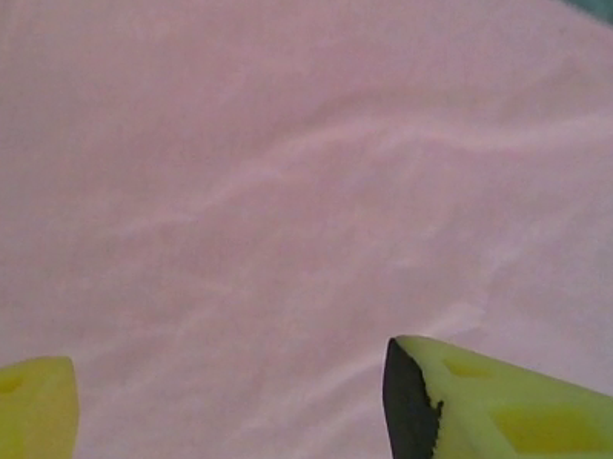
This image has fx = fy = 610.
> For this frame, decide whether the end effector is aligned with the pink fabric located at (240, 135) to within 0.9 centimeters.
No
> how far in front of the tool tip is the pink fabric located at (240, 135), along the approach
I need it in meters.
Around 0.129 meters
